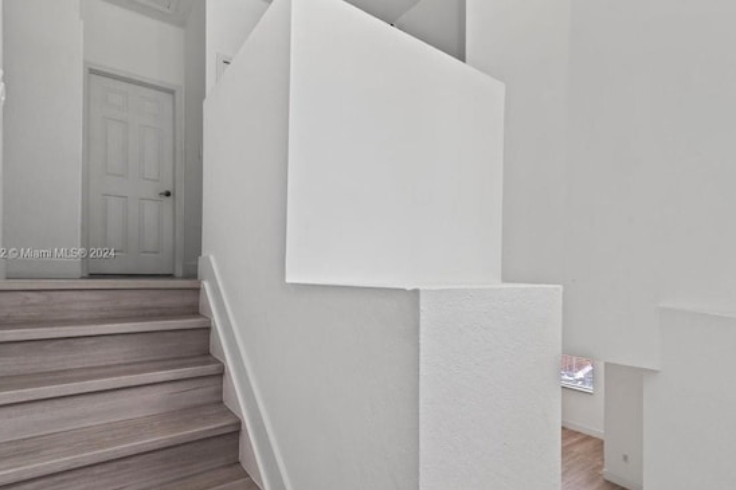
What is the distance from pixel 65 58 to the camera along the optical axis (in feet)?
9.57

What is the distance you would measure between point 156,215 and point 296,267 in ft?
10.2

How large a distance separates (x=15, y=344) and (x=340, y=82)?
4.92 feet

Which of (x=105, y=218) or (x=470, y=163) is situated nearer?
(x=470, y=163)

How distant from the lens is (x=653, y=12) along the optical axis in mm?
1811

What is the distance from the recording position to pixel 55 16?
2.92 meters

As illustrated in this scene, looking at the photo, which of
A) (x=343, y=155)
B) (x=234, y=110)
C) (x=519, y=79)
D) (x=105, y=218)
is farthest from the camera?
(x=105, y=218)

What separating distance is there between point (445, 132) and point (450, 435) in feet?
5.16

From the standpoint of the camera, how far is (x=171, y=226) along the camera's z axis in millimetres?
3946

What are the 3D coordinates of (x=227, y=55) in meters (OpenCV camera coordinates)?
(-1.10, -1.48, 3.27)

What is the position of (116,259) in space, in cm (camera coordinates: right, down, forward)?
(-223, 13, 367)

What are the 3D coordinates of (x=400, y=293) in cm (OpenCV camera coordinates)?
(6, 9, 77)

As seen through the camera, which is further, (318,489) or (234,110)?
(234,110)

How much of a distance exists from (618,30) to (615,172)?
67 cm

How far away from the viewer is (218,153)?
2.11m

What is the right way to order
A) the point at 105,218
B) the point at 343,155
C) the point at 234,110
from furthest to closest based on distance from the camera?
the point at 105,218
the point at 234,110
the point at 343,155

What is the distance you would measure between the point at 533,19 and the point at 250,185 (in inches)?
71.9

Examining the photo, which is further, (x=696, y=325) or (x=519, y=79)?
(x=519, y=79)

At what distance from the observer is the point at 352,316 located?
92 cm

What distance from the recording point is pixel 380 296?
826 mm

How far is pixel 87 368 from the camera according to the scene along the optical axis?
156cm

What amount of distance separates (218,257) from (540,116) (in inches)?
72.4

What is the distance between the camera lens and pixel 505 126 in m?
2.37
